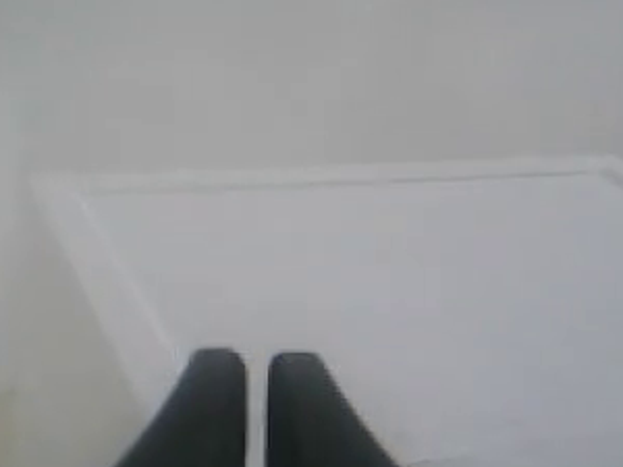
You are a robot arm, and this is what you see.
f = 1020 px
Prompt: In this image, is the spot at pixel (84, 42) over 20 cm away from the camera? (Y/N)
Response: Y.

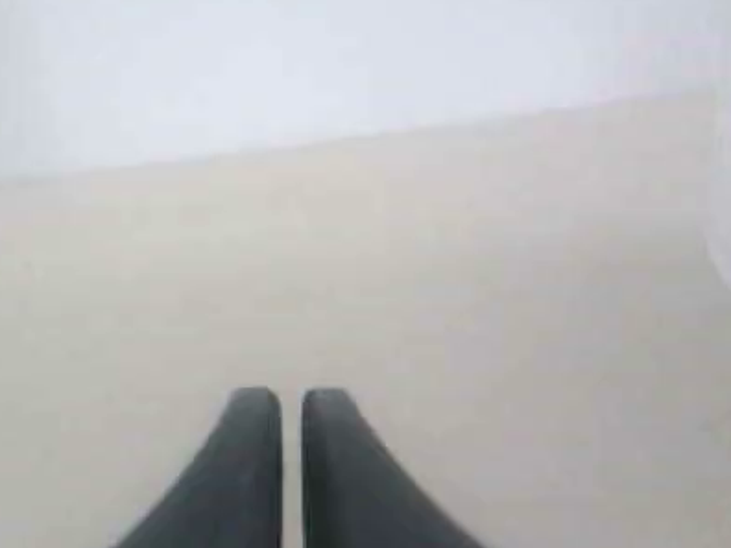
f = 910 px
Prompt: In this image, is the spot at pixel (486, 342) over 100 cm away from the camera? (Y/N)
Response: N.

